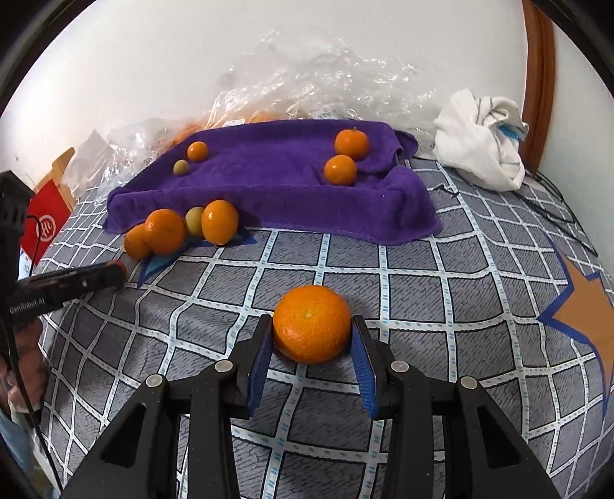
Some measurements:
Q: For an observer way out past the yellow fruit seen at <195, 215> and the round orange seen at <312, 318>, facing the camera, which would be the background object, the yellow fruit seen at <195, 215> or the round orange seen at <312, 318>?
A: the round orange
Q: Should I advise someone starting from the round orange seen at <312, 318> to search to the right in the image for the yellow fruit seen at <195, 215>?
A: no
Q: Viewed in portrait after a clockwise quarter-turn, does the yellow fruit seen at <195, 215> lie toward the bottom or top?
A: top
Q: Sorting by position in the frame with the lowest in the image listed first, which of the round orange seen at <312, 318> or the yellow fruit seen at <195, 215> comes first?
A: the round orange
